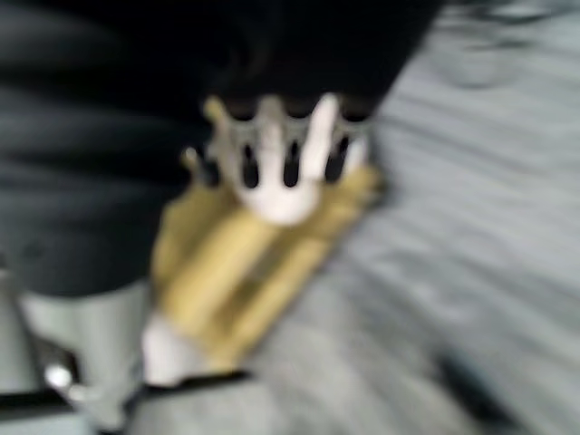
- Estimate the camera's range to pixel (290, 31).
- around 6.5 centimeters
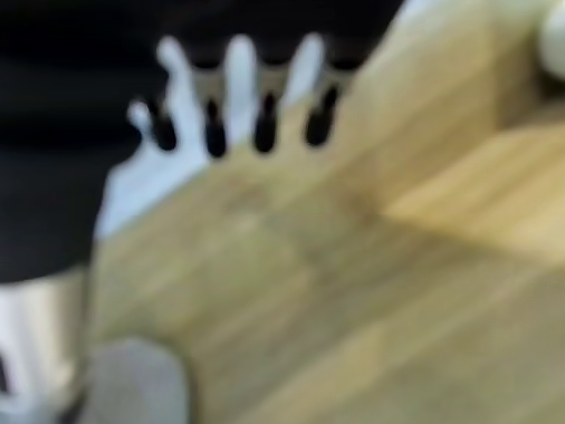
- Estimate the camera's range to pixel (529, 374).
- around 12.0 centimeters
